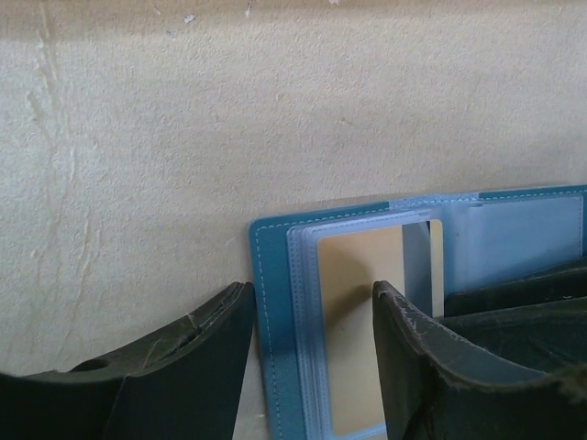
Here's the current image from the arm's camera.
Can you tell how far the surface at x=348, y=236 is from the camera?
0.154 m, roughly.
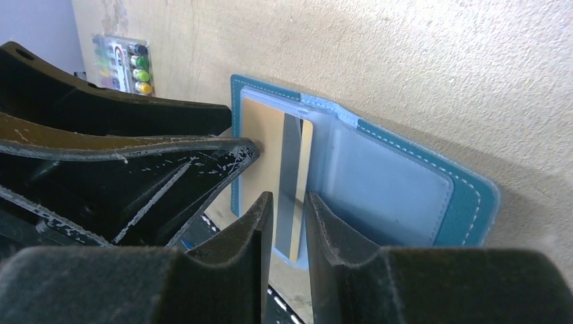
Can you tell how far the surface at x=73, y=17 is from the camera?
0.483 m, roughly.
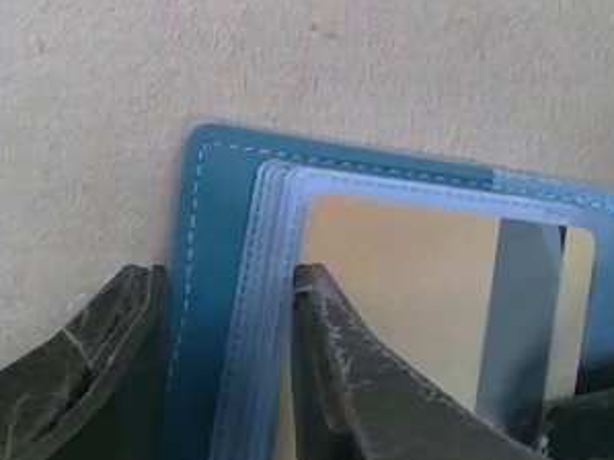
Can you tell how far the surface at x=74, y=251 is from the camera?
0.155 m, roughly.
